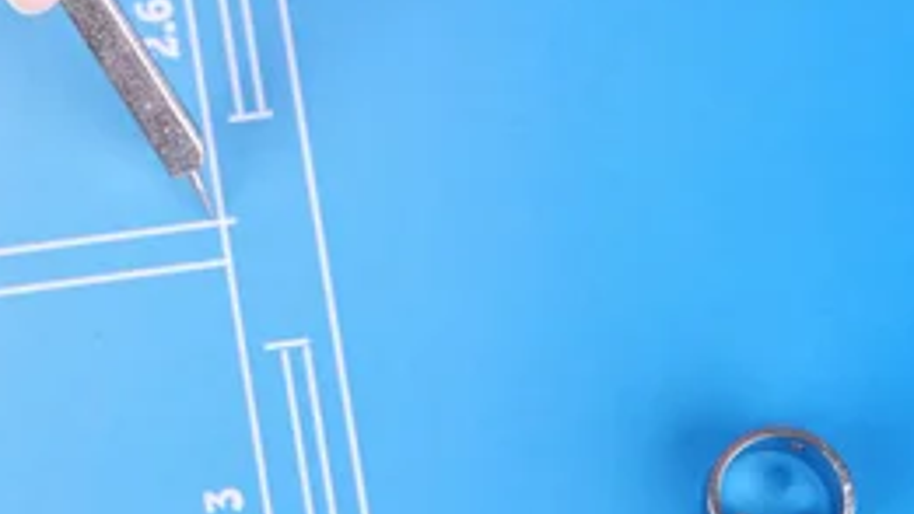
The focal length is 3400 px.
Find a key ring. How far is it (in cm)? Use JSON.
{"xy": [803, 452], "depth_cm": 49.7}
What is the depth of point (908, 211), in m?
0.504
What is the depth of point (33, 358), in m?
0.497
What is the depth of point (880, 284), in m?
0.502
